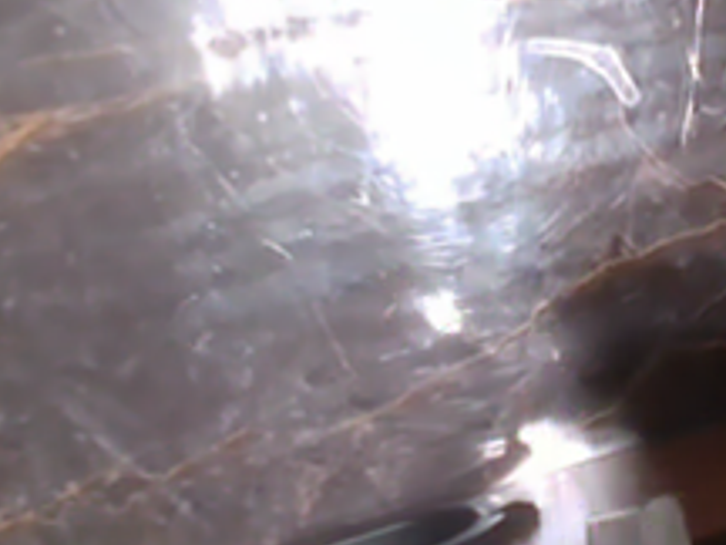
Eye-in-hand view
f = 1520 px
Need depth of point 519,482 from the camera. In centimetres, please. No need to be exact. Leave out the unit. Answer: 29
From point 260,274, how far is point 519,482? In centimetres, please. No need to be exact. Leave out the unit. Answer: 6
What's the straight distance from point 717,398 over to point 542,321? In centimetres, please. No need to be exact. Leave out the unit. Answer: 4
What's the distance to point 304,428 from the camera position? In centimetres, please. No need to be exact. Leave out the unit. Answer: 29
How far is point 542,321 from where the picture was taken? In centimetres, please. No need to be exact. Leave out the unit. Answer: 29
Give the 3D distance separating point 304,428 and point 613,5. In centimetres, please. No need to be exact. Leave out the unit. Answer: 10
